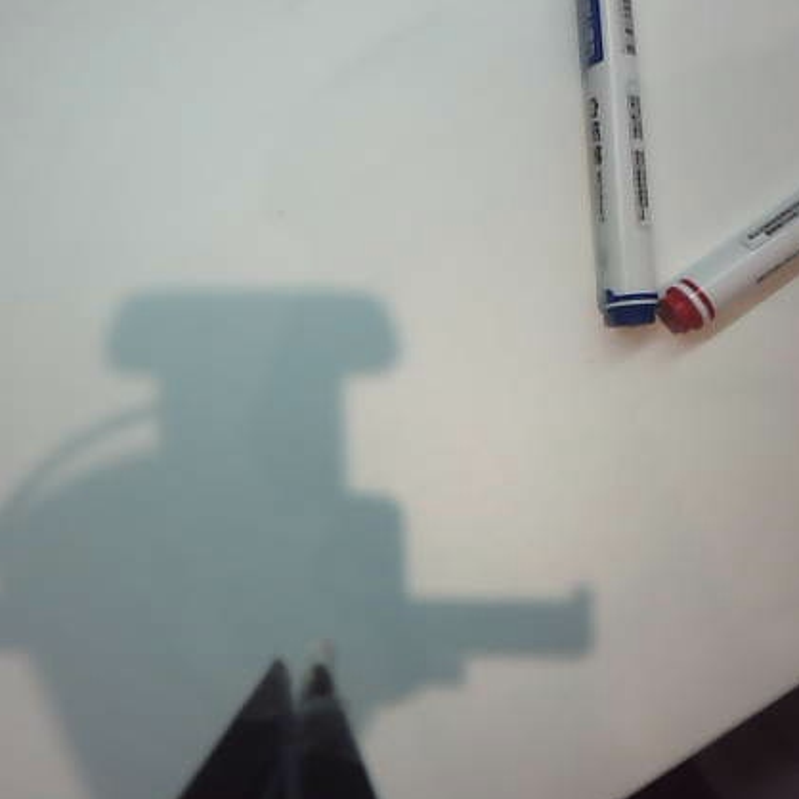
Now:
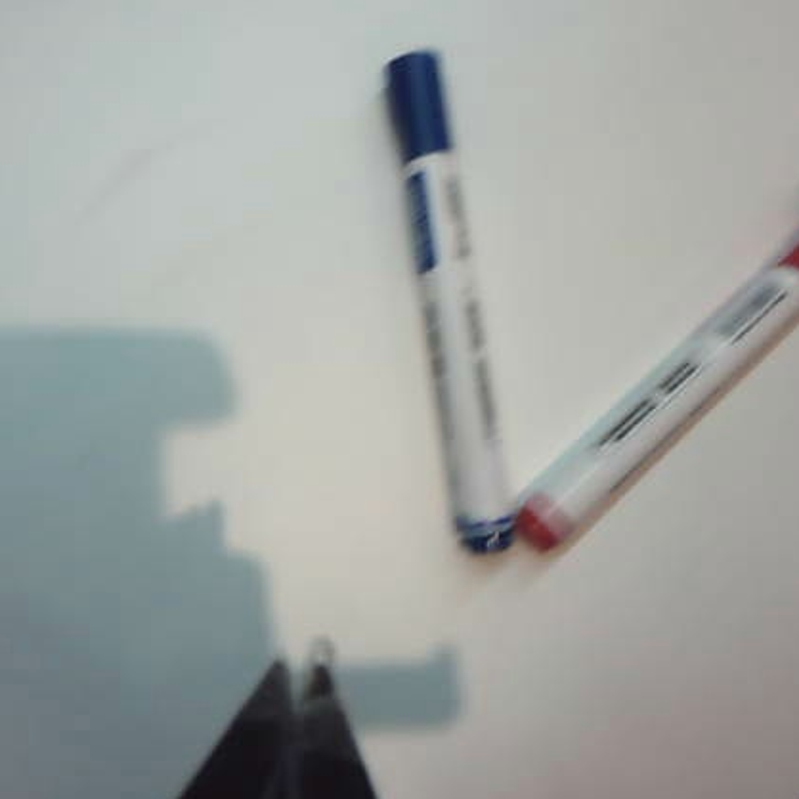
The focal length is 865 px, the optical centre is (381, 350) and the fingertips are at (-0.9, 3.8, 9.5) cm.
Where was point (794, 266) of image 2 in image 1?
out of view
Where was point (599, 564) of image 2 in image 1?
[747, 351]
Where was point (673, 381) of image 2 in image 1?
out of view
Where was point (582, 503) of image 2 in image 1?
[726, 292]
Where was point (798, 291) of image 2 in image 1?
out of view
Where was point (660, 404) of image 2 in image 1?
out of view
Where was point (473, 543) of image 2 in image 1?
[618, 317]
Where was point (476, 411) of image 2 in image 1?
[632, 197]
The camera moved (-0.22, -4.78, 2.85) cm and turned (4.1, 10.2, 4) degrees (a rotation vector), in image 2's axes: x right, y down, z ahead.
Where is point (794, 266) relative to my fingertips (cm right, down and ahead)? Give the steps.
Match in image 1: out of view, so can't triangulate
Depth ~ 26.5 cm
Right of the camera ~ 12.5 cm
Down from the camera ~ -2.5 cm
From the fingertips = (right, down, depth) - fingertips = (12.5, -2.5, 26.5) - (-0.9, 3.8, 9.5) = (13.4, -6.3, 17.0) cm
If I closed now, would that point be between the fingertips? no
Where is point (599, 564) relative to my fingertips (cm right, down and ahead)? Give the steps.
Match in image 1: (747, 351)
Lens distortion: small
Corrected for the turn = (747, 351) rotated by (-4.1, -10.2, -4) degrees = (578, 392)
Disparity in y = 392 - 564 = -172 px
Pixels from centre = 392 - 350 = 42 px
Depth = (focal length * move down - pixels from centre * move ahead) / disparity = (865 * (-4.78) - 42 * 2.85) / (-172) = (-4134.7 - 119.7) / (-172) = -4254.4 / (-172) = 24.7 cm
Right of the camera = (x - centre x) * depth / focal length = (599 - 381) * 24.7 / 865 = 6.2 cm
Down from the camera = (y - centre y) * depth / focal length = (564 - 350) * 24.7 / 865 = 6.1 cm
From the fingertips = (right, down, depth) - fingertips = (6.2, 6.1, 24.7) - (-0.9, 3.8, 9.5) = (7.1, 2.3, 15.2) cm
If I closed now, would that point be between the fingertips? no
